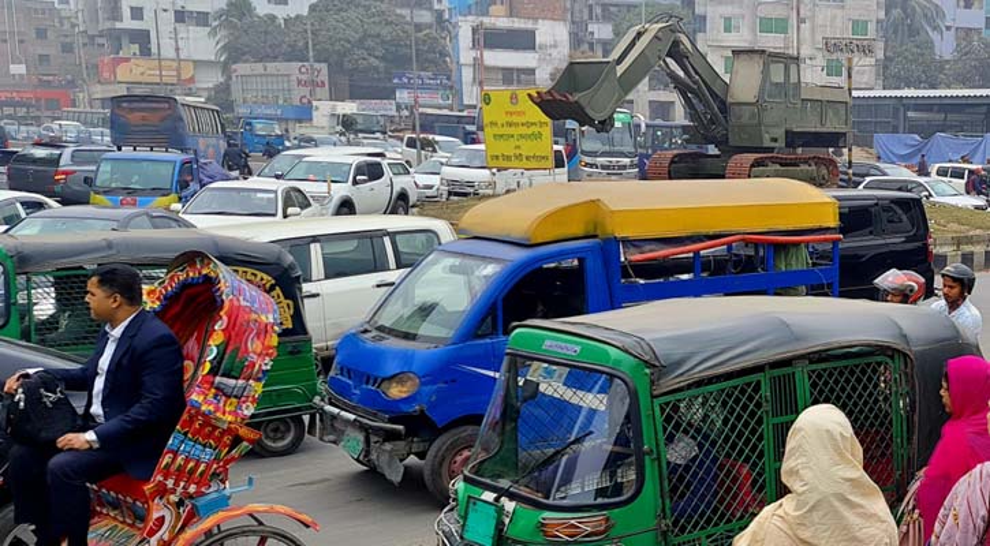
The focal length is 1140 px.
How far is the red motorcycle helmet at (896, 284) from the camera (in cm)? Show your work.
Opposite edges: (872, 282), (926, 289)
True size ≈ 38.1 cm
Size in the image = sqrt((926 - 872)^2 + (289 - 282)^2) = 54 px
Depth = focal length * true size / size in the image = 1140 * 38.1 / 54 = 804.3 cm
